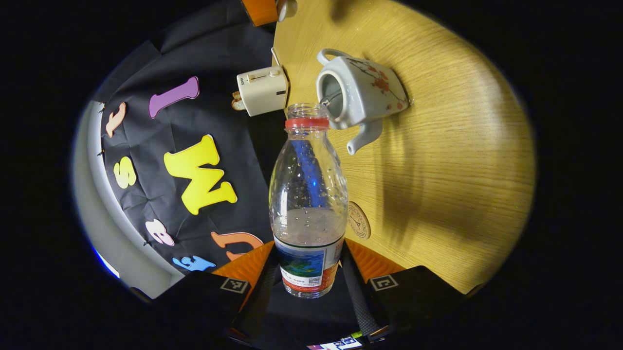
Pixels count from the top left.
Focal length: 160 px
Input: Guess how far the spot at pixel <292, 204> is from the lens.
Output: 9.9cm
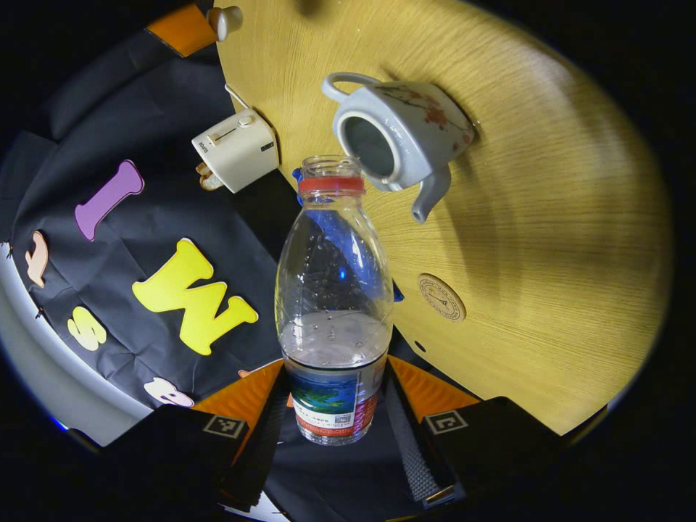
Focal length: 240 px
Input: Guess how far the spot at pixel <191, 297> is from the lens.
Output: 53.4cm
